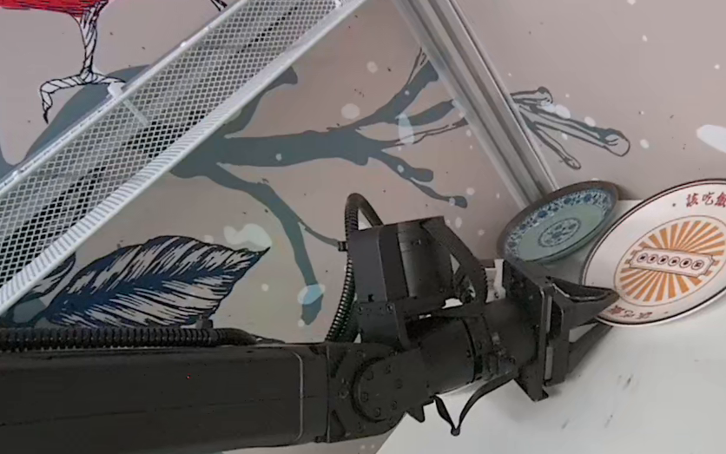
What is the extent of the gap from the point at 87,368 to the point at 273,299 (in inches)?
13.47

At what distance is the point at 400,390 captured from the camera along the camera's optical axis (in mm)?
379

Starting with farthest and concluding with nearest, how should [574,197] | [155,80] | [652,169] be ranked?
[574,197] → [652,169] → [155,80]

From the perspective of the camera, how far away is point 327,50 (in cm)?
65.6

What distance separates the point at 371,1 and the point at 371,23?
0.020m

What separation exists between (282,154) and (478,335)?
11.66 inches

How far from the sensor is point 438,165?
708mm

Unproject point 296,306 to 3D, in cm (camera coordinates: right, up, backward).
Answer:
(-6.3, -8.1, -64.2)

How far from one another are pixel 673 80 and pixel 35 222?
0.539 metres

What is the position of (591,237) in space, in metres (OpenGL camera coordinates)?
(0.246, -0.008, -0.598)

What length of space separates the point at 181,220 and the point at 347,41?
24.0cm

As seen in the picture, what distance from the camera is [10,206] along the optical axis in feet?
1.681

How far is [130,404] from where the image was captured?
0.301m

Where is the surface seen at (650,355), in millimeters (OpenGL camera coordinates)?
(235, -96, -434)

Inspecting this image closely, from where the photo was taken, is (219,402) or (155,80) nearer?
(219,402)

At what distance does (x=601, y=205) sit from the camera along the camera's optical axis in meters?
0.624

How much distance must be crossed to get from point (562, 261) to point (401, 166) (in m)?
0.208

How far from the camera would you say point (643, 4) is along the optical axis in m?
0.496

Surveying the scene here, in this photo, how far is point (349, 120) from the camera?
66.6 centimetres

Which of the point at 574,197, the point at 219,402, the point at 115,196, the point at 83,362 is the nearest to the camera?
the point at 83,362

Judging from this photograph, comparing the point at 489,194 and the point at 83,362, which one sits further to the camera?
the point at 489,194

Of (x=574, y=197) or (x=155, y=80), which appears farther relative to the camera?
(x=574, y=197)

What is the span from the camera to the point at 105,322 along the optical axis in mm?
578
